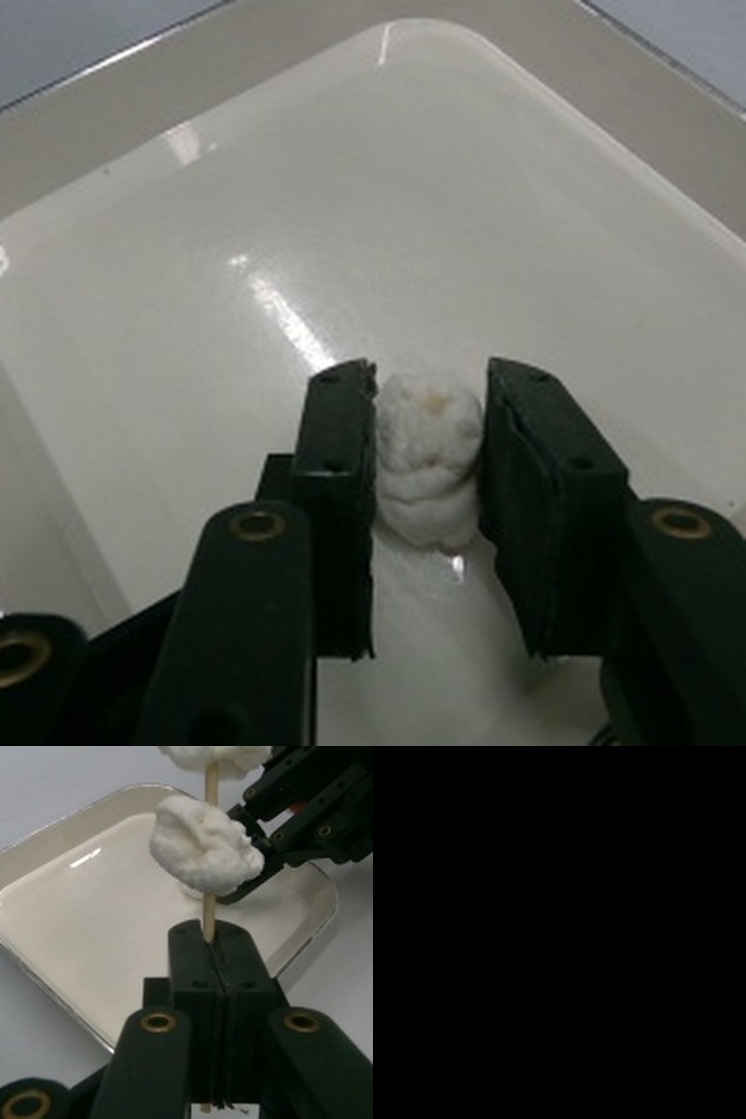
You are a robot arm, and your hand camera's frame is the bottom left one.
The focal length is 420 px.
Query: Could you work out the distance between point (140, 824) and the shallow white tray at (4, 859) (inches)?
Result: 3.5
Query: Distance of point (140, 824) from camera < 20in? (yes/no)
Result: Yes
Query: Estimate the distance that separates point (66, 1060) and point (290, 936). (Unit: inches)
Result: 4.9
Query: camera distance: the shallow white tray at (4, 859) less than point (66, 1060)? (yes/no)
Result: No
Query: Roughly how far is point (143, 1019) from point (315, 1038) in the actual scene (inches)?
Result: 1.1
